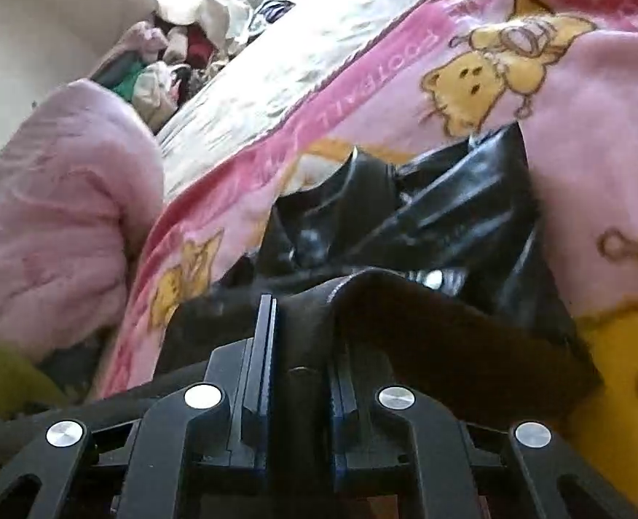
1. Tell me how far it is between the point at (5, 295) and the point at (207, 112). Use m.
approximately 0.961 m
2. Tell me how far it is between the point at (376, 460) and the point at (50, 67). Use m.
approximately 3.084 m
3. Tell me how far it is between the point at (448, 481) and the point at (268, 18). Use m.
approximately 2.573 m
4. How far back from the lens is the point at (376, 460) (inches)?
approximately 2.8 in
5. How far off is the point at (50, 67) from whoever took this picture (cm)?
approximately 230.4 cm
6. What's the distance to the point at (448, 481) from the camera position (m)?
approximately 0.062 m
